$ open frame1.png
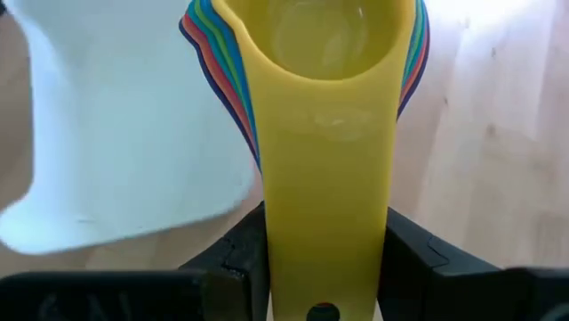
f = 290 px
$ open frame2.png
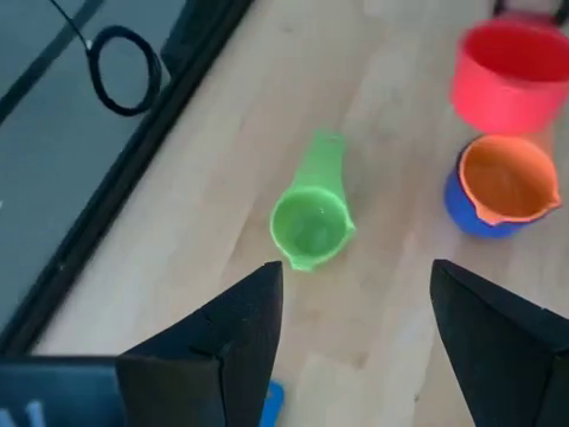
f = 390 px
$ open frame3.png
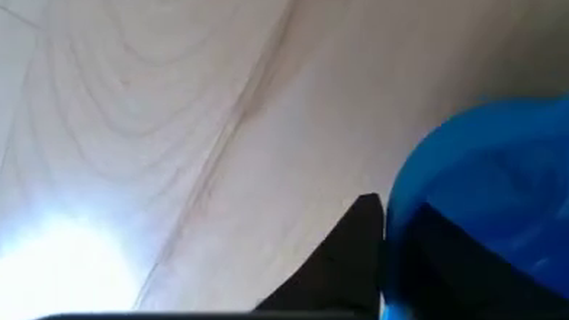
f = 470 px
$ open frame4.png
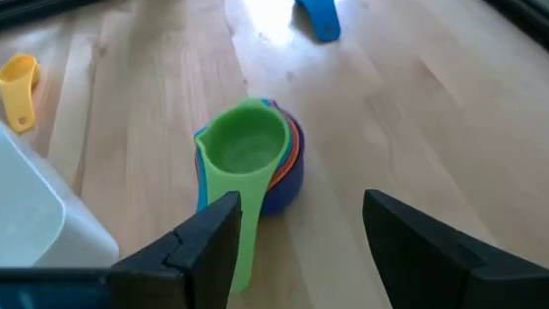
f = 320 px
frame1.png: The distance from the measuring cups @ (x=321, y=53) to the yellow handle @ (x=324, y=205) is 4.0 centimeters.
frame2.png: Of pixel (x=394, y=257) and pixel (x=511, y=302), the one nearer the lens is pixel (x=511, y=302).
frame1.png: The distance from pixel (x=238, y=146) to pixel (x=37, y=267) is 17.4 centimeters.
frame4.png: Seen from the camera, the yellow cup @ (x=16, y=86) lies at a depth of 39.6 centimeters.
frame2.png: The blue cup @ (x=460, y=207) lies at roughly 31.1 centimeters from the camera.
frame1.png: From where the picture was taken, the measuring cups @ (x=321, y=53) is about 7.6 centimeters away.
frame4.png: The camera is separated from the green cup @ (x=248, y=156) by 24.5 centimeters.
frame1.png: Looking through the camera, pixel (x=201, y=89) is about 25.6 centimeters away.
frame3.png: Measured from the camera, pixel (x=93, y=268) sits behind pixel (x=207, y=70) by 3.9 centimeters.
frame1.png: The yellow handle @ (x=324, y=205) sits 7.3 centimeters from the camera.
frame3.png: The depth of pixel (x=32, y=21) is 11.7 centimeters.
